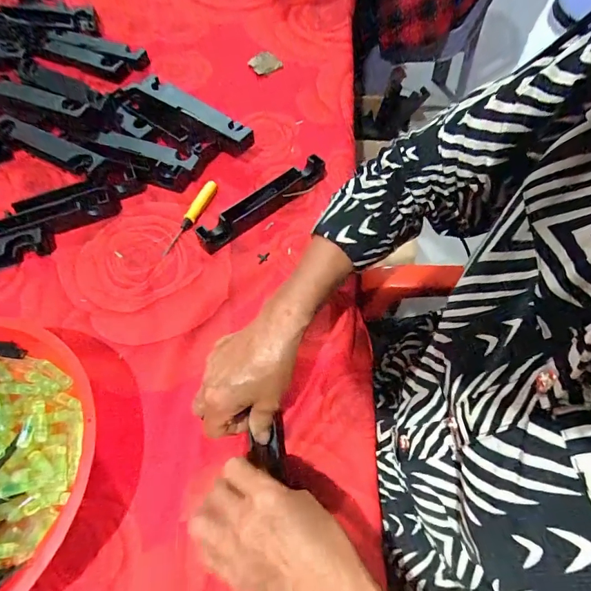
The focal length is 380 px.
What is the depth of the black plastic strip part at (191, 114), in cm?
54.7
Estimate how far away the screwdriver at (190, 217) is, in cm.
49.2
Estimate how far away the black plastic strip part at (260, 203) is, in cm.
49.6
